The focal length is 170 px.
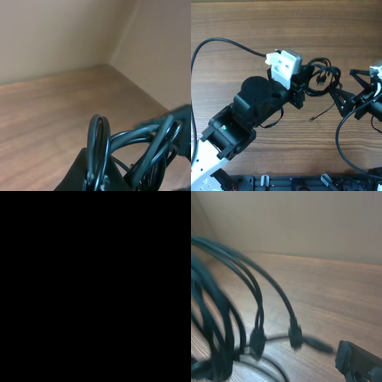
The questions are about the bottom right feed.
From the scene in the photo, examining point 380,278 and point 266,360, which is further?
point 380,278

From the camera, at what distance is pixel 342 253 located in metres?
0.659

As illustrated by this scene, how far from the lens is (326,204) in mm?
567

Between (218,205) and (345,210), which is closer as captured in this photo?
(345,210)

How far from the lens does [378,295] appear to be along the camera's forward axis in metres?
0.509

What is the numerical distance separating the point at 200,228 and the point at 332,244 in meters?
0.708

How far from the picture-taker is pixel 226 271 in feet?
2.702

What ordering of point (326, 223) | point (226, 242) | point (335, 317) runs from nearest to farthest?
point (335, 317) < point (326, 223) < point (226, 242)

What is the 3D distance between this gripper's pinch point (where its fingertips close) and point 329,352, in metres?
0.362

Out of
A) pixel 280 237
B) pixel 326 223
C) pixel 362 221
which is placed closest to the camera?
pixel 362 221

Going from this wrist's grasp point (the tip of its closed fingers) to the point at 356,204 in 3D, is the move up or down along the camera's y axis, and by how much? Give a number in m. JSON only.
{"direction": "up", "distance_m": 0.271}

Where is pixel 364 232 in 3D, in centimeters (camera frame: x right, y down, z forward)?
(23.6, -16.5, 57.0)

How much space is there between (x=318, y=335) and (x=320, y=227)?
0.378 m

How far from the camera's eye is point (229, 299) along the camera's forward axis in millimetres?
653

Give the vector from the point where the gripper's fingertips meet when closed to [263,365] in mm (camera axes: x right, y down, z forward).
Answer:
(-42, 161, 328)

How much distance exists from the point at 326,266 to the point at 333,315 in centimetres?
22.9

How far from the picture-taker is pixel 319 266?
67.0 centimetres

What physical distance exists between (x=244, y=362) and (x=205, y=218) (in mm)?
821

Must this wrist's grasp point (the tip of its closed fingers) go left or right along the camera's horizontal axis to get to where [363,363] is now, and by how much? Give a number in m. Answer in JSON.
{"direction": "right", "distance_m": 0.049}

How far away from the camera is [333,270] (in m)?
0.632

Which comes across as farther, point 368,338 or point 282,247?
point 282,247

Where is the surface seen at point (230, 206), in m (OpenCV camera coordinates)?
(-0.262, -0.378, 0.773)

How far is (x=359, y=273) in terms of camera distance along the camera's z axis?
589 millimetres

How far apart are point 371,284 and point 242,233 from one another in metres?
0.624

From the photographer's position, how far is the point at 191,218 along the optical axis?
84.8 cm

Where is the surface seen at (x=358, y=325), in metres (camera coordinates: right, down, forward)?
(0.173, 0.095, 0.453)

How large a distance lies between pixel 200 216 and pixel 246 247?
30.7 cm
